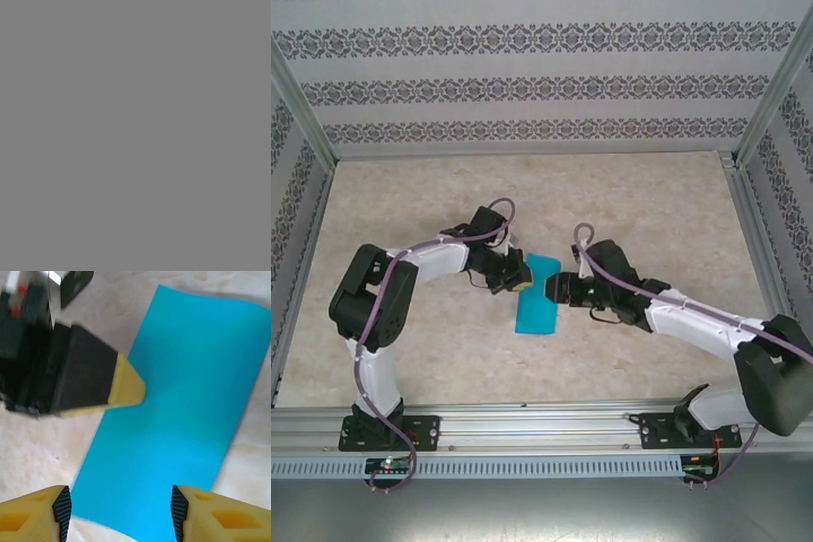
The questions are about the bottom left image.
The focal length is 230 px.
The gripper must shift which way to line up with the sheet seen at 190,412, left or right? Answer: right
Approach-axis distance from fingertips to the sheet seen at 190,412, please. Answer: about 91 millimeters
